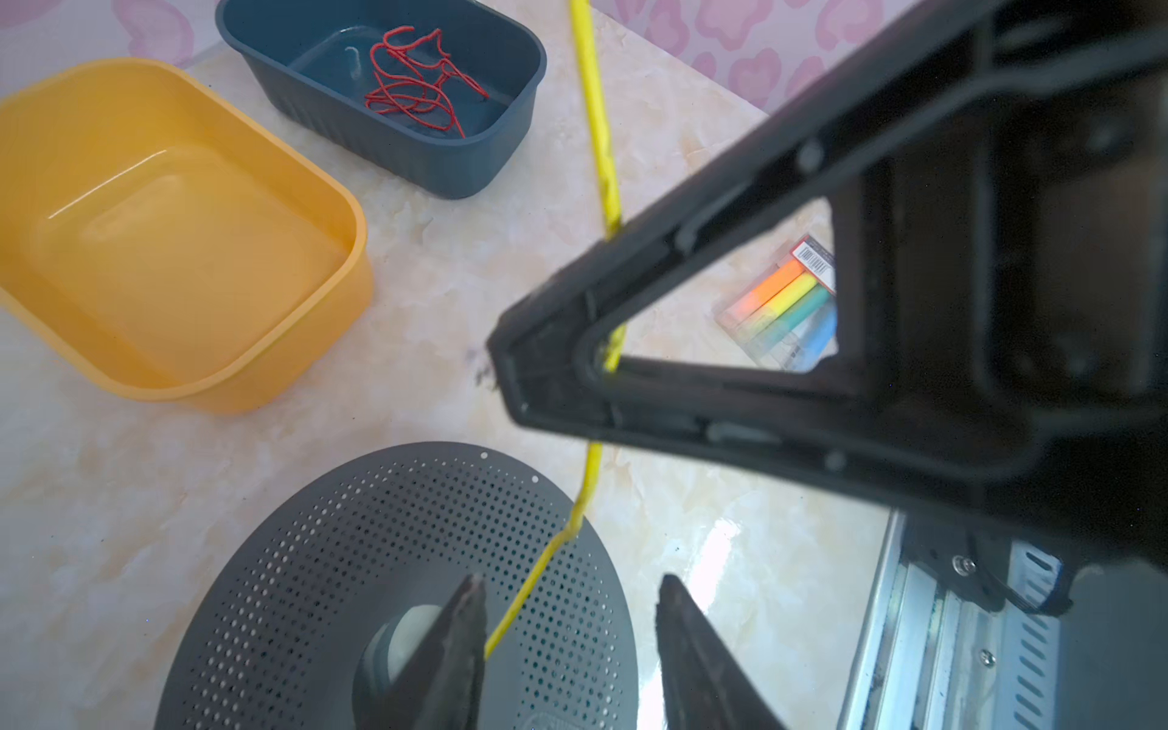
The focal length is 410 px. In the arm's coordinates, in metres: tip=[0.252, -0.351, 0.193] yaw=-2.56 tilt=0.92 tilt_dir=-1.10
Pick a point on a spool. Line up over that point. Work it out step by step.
Spool: pixel (353, 569)
Spot straight below the gripper: (530, 588)
Offset right in the image ≈ -0.083 m
Offset up in the image ≈ 0.009 m
Image right, in the arm's axes = (cos(yaw), sin(yaw)) = (cos(-2.56), sin(-2.56)) = (-0.836, -0.549)
Image up, in the arm's axes = (-sin(yaw), cos(yaw)) = (0.549, -0.836)
Move = offset right × image right + offset up × image up = -0.083 × (-0.836, -0.549) + 0.009 × (0.549, -0.836) = (0.074, 0.038) m
Goal = tip + move = (0.252, -0.351) + (0.074, 0.038) = (0.326, -0.313) m
Length of the move = √(0.074² + 0.038²) = 0.083 m
Lined up before moving (within 0.02 m)? 0.083 ≥ 0.02, so no
